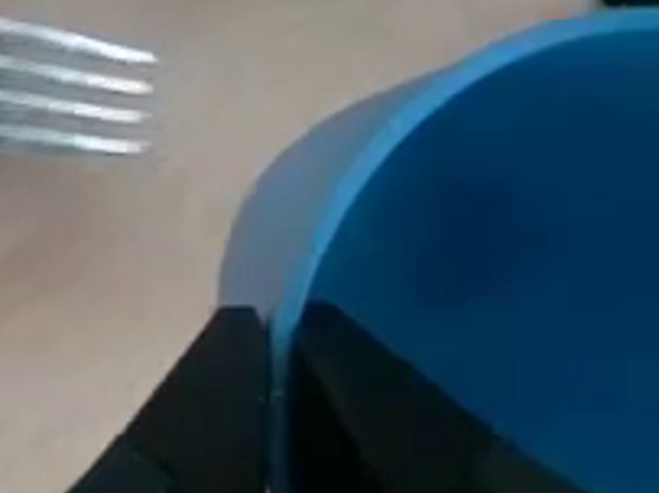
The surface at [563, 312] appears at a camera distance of 15.9 cm.
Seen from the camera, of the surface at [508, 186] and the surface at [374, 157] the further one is the surface at [508, 186].
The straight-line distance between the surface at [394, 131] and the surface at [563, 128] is 4.8 cm.
